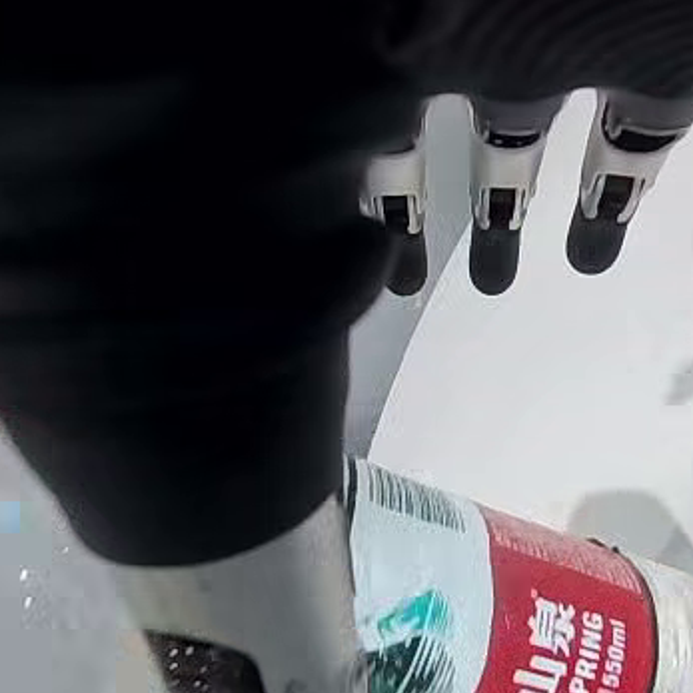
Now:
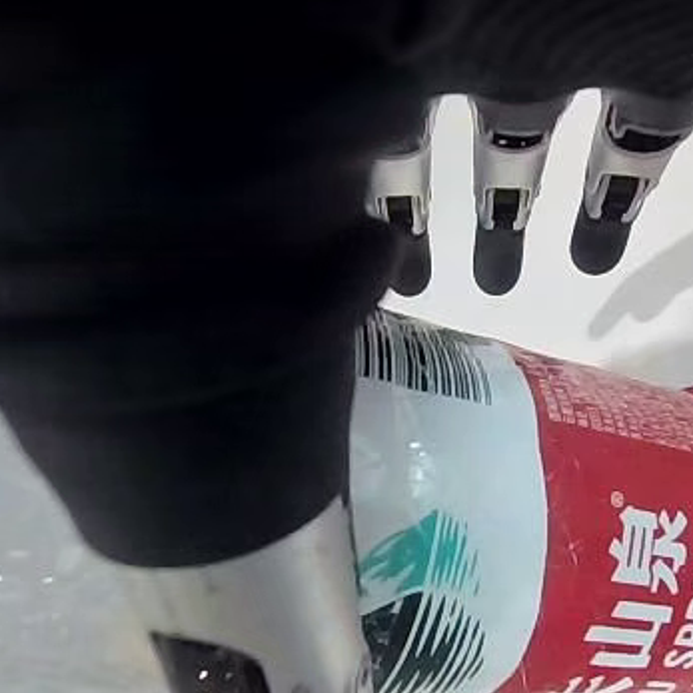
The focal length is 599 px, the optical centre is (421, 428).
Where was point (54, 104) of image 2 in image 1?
on the gripper
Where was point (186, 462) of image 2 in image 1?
on the gripper
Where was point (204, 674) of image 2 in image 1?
on the gripper
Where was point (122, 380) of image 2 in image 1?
on the gripper
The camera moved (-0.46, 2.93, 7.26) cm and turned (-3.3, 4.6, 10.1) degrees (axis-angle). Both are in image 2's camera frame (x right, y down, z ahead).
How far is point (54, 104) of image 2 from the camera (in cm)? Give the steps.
Match in image 1: it moves with the camera, so can't triangulate
Estimated depth ≈ 3.8 cm
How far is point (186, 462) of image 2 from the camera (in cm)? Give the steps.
Match in image 1: it moves with the camera, so can't triangulate
Estimated depth ≈ 5.3 cm
